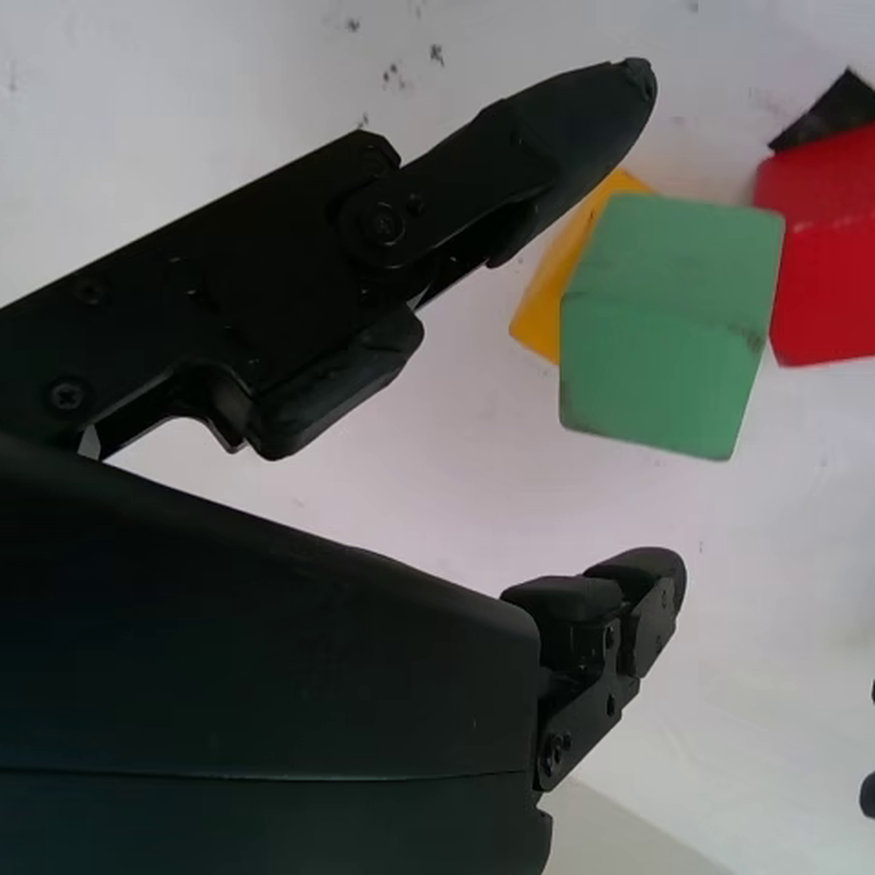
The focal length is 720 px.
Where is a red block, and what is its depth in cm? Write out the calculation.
Pixel: (863, 287)
Endpoints: (842, 136), (867, 353)
Size in pixels = √((867 − 842)² + (353 − 136)²) = 218 px
True size ≈ 6.3 cm
Distance from the camera = focal length × true size ÷ size in pixels = 720 × 6.3 ÷ 218 = 20.8 cm
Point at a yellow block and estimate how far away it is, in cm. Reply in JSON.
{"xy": [535, 323], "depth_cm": 24.6}
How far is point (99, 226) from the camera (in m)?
0.343
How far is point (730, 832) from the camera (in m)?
0.732
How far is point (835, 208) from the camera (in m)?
0.187
